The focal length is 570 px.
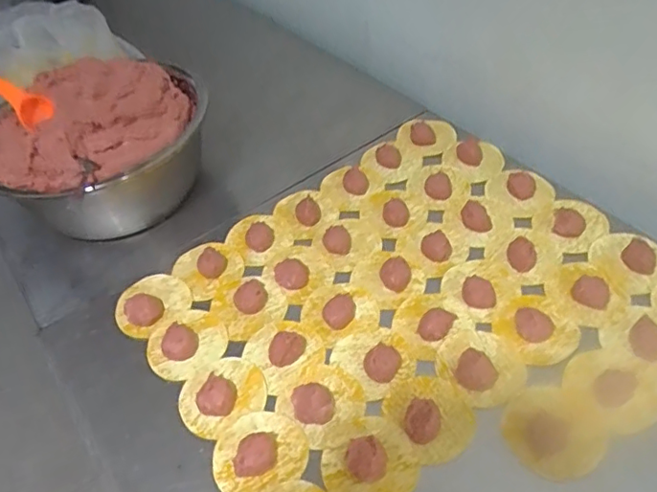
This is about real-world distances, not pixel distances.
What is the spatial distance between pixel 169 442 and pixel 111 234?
0.29 m

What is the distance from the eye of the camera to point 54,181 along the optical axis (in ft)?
2.02

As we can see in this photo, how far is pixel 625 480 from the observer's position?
18.06 inches

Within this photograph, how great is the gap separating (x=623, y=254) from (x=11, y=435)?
53.00 inches

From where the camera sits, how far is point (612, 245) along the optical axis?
624mm

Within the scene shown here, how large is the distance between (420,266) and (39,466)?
114.5cm

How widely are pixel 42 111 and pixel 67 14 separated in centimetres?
26.0

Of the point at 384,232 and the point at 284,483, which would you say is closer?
the point at 284,483

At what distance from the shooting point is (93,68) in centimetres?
68.8

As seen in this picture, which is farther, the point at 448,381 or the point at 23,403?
the point at 23,403

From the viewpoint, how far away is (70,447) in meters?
1.32

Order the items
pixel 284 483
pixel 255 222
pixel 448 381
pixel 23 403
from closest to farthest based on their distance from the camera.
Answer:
pixel 284 483 → pixel 448 381 → pixel 255 222 → pixel 23 403

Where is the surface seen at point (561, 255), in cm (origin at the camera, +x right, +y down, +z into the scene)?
(25.8, 1.0, 62.5)

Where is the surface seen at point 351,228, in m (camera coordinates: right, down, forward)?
(0.028, -0.021, 0.681)

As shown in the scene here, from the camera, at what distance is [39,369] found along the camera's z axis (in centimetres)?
130.4

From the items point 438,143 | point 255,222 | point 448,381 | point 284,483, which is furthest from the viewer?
point 438,143

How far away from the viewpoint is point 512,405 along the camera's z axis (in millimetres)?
521

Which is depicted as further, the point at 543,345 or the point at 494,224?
the point at 494,224

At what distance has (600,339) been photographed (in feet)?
1.82

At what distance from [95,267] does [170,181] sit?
15.2cm

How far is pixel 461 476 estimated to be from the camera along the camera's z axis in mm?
480

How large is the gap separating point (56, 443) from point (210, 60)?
0.94 m

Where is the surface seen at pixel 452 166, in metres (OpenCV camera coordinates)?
(0.161, -0.104, 0.734)
